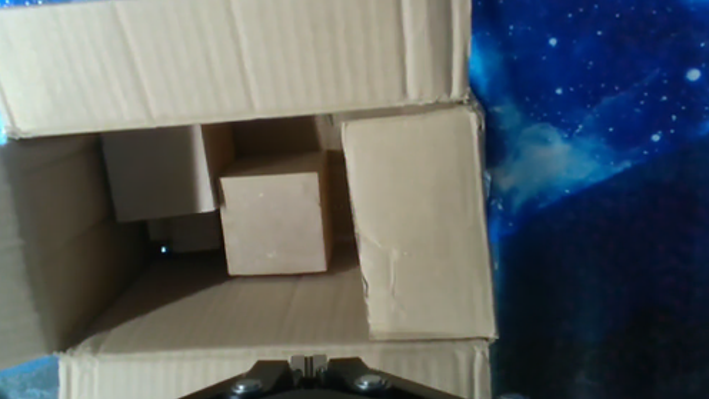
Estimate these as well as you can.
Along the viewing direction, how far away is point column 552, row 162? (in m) Roughly 0.405m from the viewpoint.
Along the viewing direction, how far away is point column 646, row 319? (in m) Roughly 0.428m from the viewpoint.
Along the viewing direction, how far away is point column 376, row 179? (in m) Roughly 0.275m from the viewpoint.
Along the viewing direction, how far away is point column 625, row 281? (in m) Roughly 0.422m from the viewpoint.
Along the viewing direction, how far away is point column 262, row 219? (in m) Roughly 0.360m from the viewpoint.
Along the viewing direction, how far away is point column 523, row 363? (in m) Roughly 0.442m from the viewpoint.
